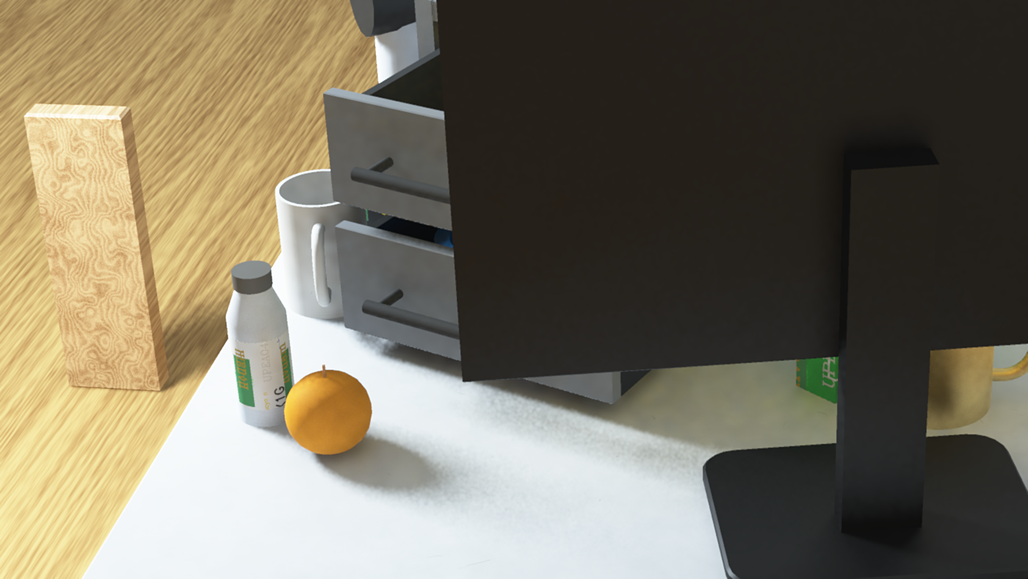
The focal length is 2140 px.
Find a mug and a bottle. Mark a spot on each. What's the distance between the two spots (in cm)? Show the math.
Mug: at (312, 242), depth ~ 171.5 cm
Bottle: at (259, 345), depth ~ 159.3 cm
Gap in the image plane ~ 8.4 cm
Depth gap = 171.5 - 159.3 = 12.2 cm
Distance = sqrt(gap in the image plane**2 + depth gap**2) = sqrt(8.4**2 + 12.2**2) = 14.8 cm
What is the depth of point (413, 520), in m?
1.505
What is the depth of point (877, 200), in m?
1.333
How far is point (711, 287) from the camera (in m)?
1.386
